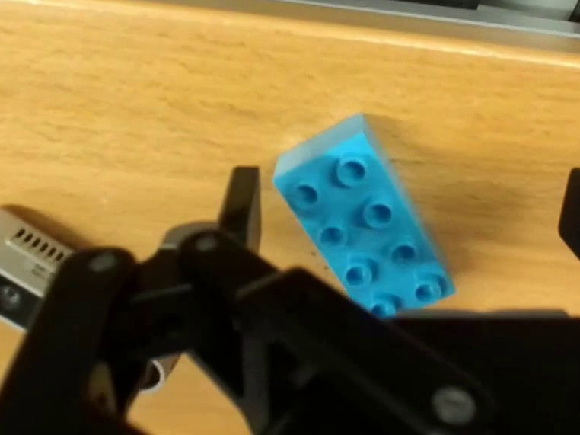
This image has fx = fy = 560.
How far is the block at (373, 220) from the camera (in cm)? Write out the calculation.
Real span ≈ 4.4 cm
Opposite edges: (319, 251), (409, 200)
Apparent span = √((409 − 319)² + (251 − 200)²) = 103 px
Distance from the camera = focal length × real span / apparent span = 560 × 4.4 / 103 = 23.9 cm
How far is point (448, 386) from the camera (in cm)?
6.9
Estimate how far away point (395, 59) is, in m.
0.223
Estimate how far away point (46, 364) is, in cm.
8.1
